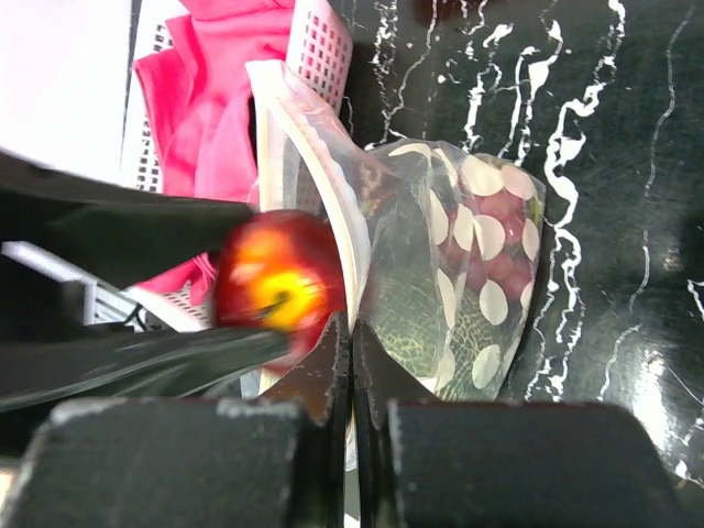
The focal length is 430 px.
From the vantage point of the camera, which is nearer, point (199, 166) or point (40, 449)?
point (40, 449)

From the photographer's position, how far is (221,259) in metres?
0.176

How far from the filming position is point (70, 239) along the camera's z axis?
162mm

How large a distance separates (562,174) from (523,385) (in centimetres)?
15.8

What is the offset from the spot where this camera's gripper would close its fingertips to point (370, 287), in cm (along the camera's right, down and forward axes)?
(0.6, -1.3, -0.4)

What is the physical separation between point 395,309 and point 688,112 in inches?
9.45

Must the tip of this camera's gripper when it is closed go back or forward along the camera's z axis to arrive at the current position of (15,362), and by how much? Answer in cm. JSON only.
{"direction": "back", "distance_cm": 3.6}

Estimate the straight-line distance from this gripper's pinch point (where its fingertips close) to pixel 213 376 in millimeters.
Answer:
54

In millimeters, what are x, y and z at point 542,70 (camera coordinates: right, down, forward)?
(136, -144, 311)

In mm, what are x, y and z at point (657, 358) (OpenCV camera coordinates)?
(192, 57, 272)

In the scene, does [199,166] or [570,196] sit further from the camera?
[199,166]

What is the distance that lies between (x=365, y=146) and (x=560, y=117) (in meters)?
0.172

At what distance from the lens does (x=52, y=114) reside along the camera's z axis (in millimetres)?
692

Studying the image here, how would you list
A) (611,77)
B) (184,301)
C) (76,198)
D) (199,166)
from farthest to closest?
(184,301), (199,166), (611,77), (76,198)

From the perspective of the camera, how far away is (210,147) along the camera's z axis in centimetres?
36.7

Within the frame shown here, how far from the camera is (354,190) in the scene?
5.75 inches

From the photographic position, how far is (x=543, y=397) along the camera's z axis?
0.316m

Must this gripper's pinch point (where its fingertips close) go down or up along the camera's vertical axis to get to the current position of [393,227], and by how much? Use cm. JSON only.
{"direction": "up", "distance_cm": 3.5}

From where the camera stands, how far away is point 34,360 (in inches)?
4.54

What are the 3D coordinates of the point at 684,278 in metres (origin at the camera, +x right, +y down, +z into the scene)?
(0.202, 0.006, 0.262)

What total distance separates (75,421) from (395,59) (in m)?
0.413

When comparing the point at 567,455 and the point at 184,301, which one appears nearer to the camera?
the point at 567,455

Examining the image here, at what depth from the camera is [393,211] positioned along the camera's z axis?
0.541ft

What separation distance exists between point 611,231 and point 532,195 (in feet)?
0.190

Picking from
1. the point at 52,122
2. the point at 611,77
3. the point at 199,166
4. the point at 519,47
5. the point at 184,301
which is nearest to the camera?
the point at 611,77

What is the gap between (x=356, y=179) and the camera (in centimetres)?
15.1

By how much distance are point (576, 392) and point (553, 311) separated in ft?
0.191
